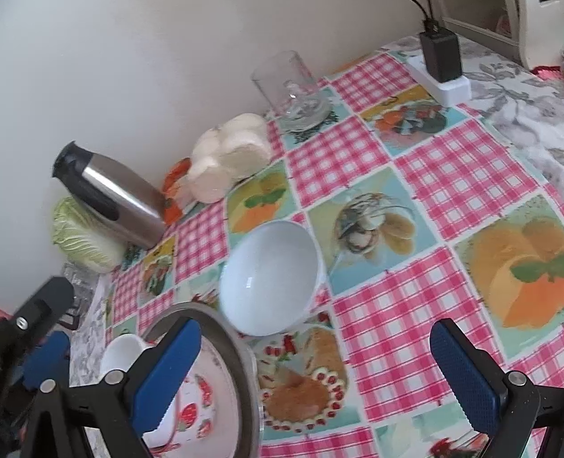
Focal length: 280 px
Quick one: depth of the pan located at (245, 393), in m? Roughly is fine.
0.20 metres from the camera.
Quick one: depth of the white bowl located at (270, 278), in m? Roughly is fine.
0.28 metres from the camera.
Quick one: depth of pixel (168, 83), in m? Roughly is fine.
0.48 metres from the camera.
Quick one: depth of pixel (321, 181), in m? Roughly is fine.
0.34 metres from the camera.
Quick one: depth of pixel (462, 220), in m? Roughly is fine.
0.22 metres from the camera.
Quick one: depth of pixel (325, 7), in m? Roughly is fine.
0.41 metres from the camera.
